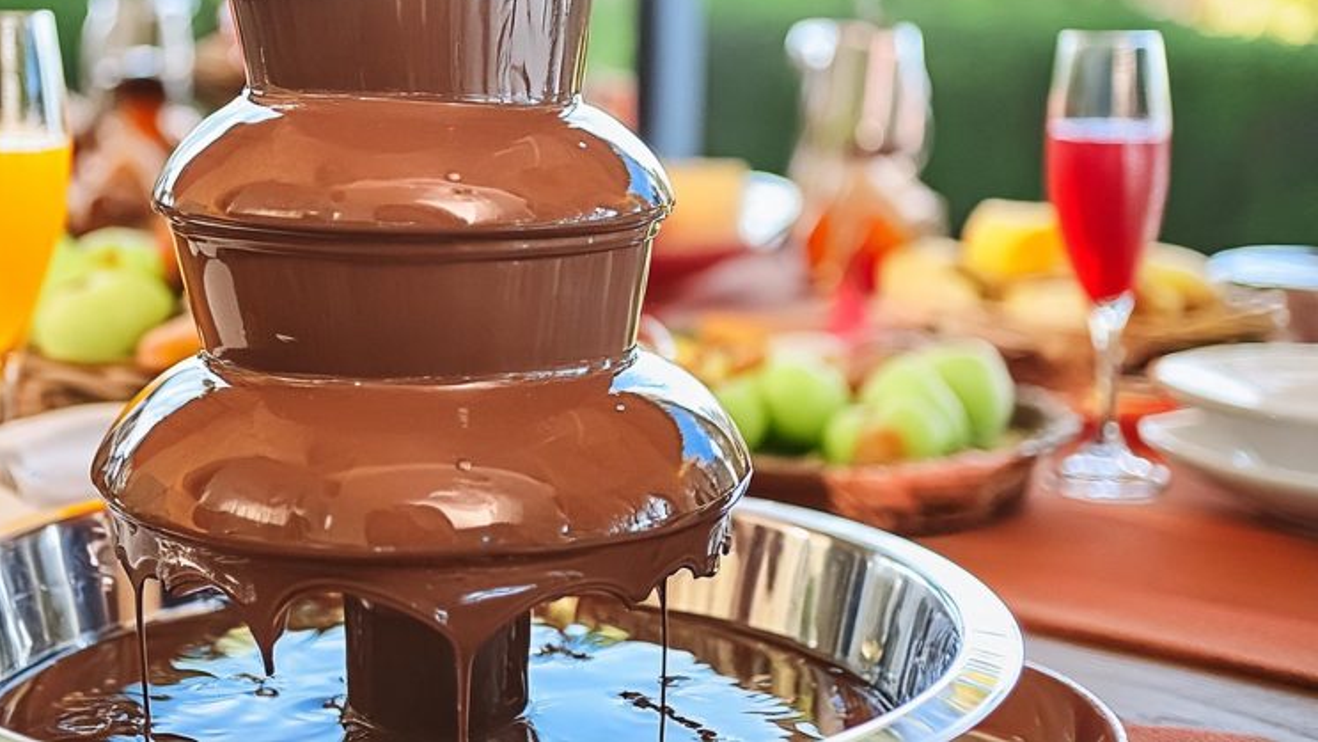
**depth of the champagne flute at (x=1109, y=221)**
About 1.27 m

**Measure how far the champagne flute at (x=1109, y=221) and the spot at (x=900, y=242) are from each other.**
About 0.30 m

**Checking: how far is the spot at (x=1010, y=249) from my camera right now?**
About 1.53 m

**Which is closer to the camera if you compare the spot at (x=900, y=242) and the spot at (x=602, y=272)?**
The spot at (x=602, y=272)

**What's the distance to the spot at (x=382, y=73) from the camera position?**
About 0.87 m

**How much distance lies between the spot at (x=602, y=272) and the spot at (x=1010, y=249), point to point?**
About 0.71 m

